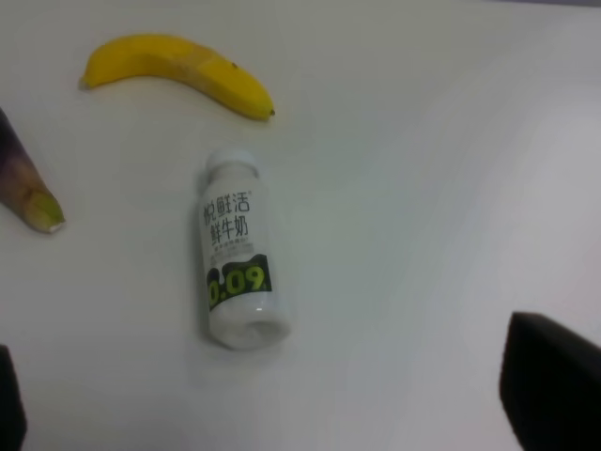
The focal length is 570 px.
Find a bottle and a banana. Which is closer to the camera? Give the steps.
Bottle: pixel (247, 318), depth ≈ 35.3 cm
Banana: pixel (176, 58), depth ≈ 51.1 cm
Comparison: 35.3 < 51.1
Closer to the camera: bottle
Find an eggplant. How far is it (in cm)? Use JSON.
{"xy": [25, 194], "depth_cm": 42.0}
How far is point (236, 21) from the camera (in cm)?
58.1
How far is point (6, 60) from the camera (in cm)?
53.9
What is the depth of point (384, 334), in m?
0.40
